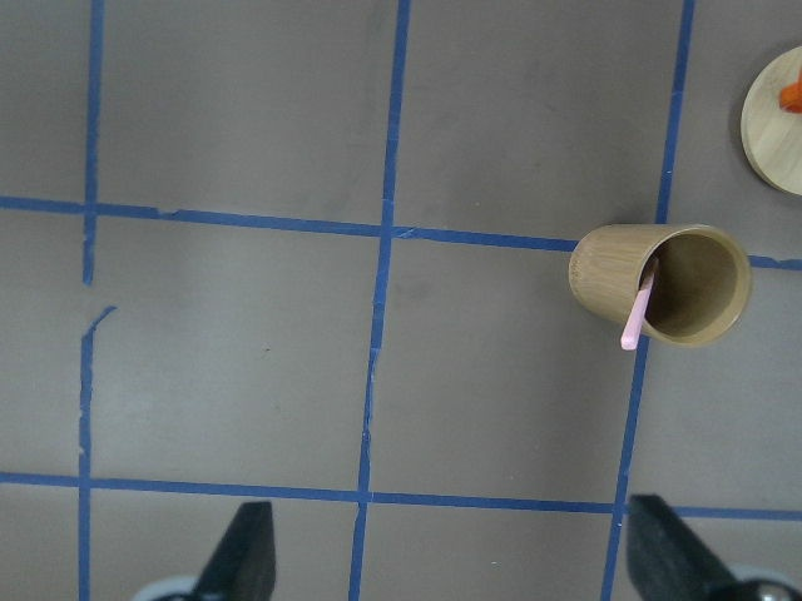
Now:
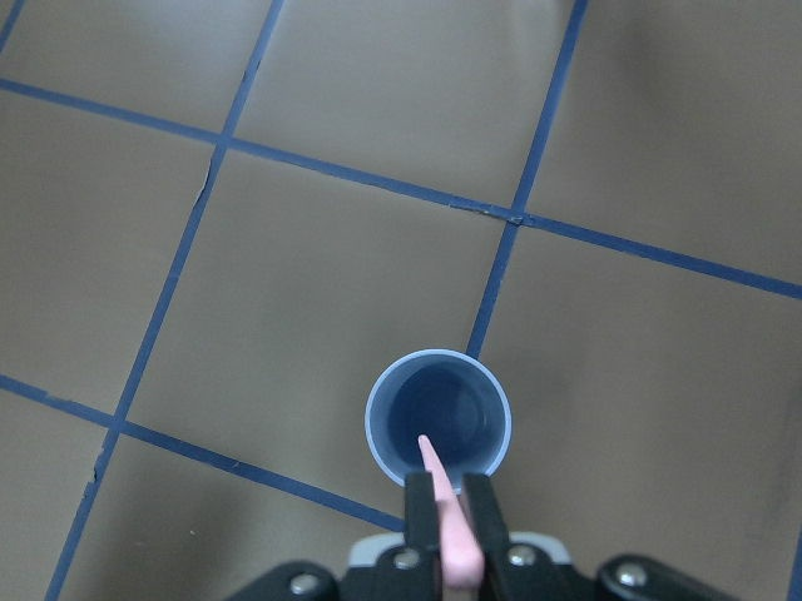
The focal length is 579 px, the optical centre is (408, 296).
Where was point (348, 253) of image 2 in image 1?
out of view
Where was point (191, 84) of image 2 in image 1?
out of view
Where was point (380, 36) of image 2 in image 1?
out of view
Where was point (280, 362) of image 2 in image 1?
out of view
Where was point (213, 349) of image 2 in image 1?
out of view
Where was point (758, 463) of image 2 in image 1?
[347, 87]
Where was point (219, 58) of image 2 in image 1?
out of view
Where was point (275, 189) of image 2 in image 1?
out of view
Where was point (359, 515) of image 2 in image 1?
[37, 208]
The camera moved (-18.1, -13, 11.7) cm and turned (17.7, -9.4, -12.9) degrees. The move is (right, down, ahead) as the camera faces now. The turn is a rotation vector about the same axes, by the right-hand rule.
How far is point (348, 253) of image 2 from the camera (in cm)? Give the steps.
In image 1: out of view, so can't triangulate
Estimated depth ~ 44.3 cm
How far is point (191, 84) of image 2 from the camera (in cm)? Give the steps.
In image 1: out of view, so can't triangulate
Estimated depth ~ 48.4 cm
